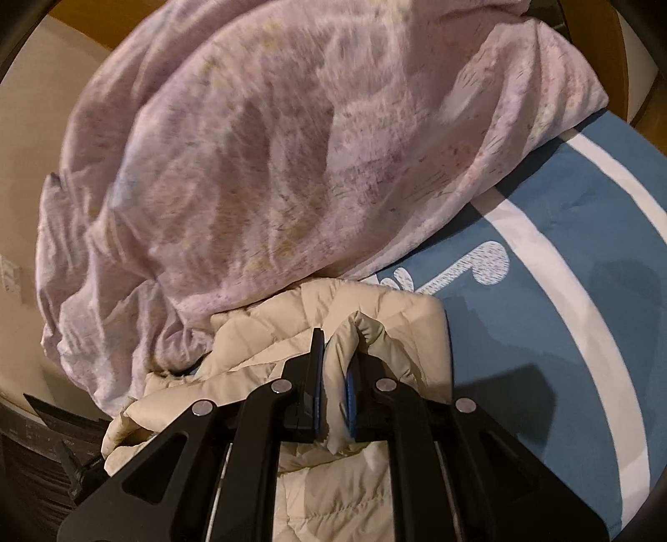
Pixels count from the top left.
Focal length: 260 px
(1) Pixel <181, 334> and pixel <331, 109>: which is further from the camera?
Solution: pixel <181, 334>
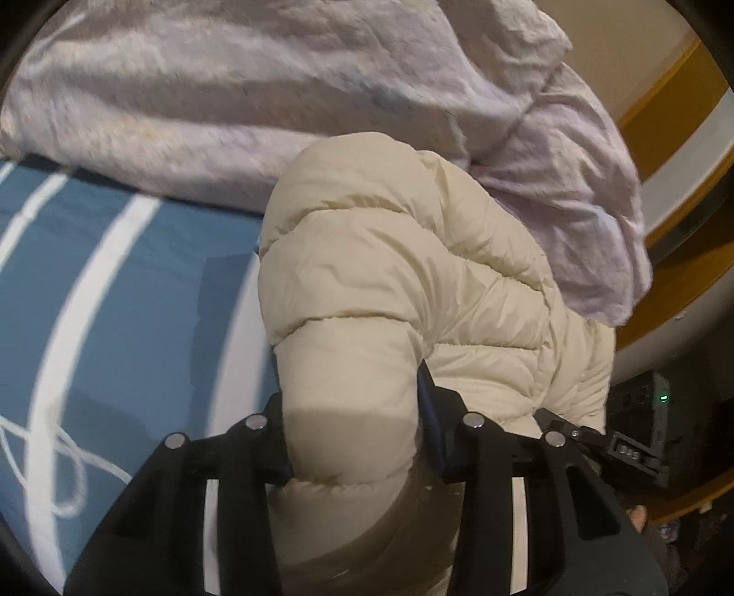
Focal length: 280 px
(2) Pixel <520, 272> and pixel <280, 268>: which is further from the camera?
Solution: pixel <520, 272>
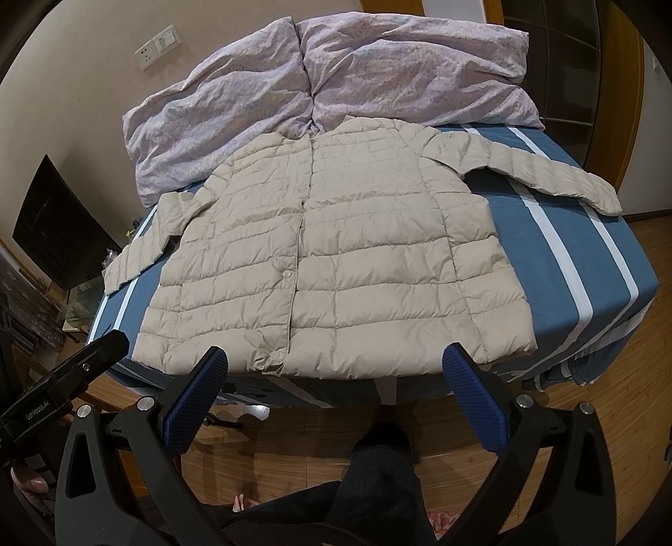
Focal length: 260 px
(3) Pixel <402, 322> and pixel <294, 413>: which is further from the camera?
Solution: pixel <294, 413>
